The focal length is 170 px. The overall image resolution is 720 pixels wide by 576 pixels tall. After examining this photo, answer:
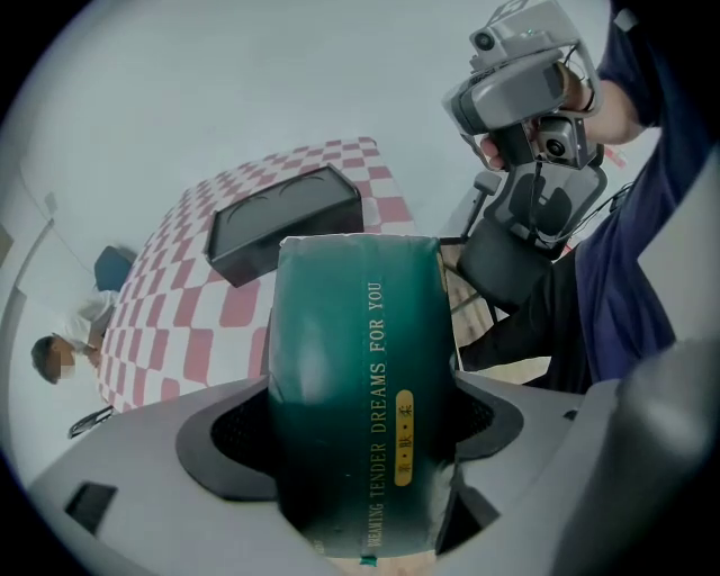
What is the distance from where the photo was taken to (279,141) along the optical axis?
55.0cm

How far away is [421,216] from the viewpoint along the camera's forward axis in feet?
3.16

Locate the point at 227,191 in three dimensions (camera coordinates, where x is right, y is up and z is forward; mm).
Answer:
(-460, 338, 456)

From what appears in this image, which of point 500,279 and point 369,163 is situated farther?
point 500,279

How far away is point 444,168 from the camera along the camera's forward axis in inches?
27.65

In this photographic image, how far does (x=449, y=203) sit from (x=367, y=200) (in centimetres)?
81.4

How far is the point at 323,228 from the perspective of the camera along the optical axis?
250 millimetres

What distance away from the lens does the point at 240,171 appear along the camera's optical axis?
1.778 ft

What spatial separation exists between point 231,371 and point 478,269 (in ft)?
2.53

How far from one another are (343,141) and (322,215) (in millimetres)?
624

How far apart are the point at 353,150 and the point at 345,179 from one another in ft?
1.36

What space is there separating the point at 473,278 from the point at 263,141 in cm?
103.2

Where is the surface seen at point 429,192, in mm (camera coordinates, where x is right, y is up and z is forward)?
(377, 523, 819)

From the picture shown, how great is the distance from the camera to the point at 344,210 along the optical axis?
242 mm

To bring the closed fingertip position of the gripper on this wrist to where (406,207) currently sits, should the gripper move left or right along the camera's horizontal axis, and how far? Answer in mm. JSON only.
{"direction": "right", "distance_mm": 88}

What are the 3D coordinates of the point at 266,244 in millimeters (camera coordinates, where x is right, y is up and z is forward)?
(-135, 63, 223)

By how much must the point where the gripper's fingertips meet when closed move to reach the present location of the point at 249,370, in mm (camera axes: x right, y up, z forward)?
(-154, -55, 78)

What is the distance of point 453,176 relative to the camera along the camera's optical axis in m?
0.74

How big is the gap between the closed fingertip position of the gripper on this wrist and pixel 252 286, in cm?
23.9

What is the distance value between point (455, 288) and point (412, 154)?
2.640ft

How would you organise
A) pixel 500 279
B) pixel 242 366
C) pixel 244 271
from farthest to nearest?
1. pixel 500 279
2. pixel 244 271
3. pixel 242 366

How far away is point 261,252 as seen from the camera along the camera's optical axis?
0.749 feet

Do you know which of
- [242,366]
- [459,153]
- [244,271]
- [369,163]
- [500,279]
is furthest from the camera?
[459,153]

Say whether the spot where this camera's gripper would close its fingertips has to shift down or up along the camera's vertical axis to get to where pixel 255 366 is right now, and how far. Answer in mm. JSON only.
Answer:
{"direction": "down", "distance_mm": 49}

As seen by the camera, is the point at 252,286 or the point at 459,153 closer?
the point at 252,286

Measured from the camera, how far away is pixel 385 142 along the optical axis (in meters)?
0.60
